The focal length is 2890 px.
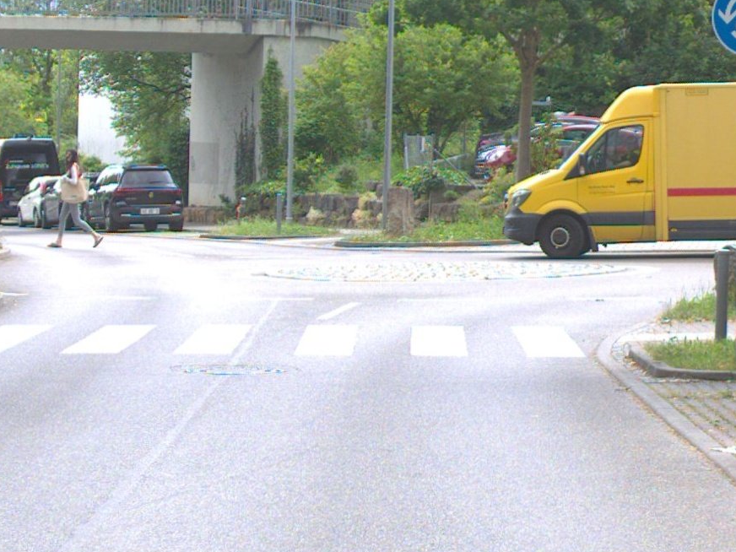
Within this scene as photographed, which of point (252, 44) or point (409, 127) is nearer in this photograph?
point (409, 127)

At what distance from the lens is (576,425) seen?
1815 centimetres

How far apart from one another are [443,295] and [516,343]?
746 cm

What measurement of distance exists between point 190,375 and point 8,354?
2.39 metres

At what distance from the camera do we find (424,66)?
67.3 meters

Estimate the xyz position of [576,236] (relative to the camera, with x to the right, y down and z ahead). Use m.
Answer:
(3.24, -0.60, 44.82)

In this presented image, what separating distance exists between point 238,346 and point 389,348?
4.33 feet

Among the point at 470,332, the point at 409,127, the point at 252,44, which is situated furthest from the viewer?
the point at 252,44

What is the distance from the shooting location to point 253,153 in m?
79.9

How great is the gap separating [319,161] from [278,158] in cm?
742

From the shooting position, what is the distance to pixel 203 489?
14.5 metres

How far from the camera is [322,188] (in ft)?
233

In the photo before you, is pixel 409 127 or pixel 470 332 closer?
pixel 470 332

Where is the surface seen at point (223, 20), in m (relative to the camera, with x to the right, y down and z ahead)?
(-3.81, -6.68, 76.27)

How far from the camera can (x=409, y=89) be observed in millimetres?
67781

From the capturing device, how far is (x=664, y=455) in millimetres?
16185

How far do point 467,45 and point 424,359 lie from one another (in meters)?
43.4

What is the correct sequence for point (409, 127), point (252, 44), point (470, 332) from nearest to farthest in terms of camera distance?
point (470, 332) → point (409, 127) → point (252, 44)

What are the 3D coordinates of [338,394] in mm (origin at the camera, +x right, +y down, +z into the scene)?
(-214, 838, 20601)

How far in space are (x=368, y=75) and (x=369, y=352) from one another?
48.3 m

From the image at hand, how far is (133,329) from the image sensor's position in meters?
27.8

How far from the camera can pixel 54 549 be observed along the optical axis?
12.2 meters
